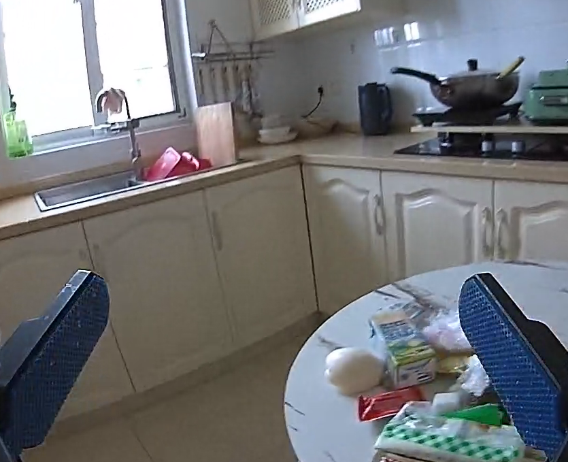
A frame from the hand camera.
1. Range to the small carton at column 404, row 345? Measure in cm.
47.1
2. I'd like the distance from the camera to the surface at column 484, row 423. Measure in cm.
34.9
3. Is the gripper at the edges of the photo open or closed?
Wide open
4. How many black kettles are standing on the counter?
There is one black kettle on the counter.
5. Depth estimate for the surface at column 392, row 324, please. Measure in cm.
51.9
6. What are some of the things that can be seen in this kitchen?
There is a sink with a tap, a black kettle, a pan on a stove, cream cabinets, and a round table with packets and a small carton on it.
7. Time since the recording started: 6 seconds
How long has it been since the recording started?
6 seconds
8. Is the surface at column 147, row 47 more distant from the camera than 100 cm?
Yes
